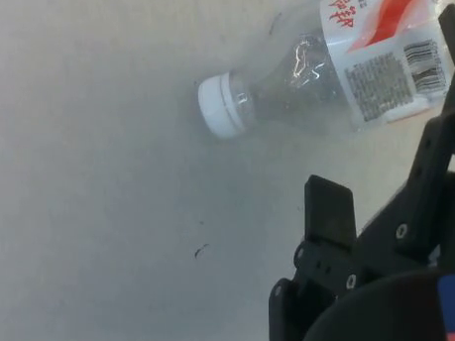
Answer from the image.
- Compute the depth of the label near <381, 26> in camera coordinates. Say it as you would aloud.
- twenty-six centimetres
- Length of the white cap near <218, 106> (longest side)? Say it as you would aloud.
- three centimetres
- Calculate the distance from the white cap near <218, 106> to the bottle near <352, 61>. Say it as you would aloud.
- seven centimetres
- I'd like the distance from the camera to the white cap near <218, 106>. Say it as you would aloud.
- thirty centimetres
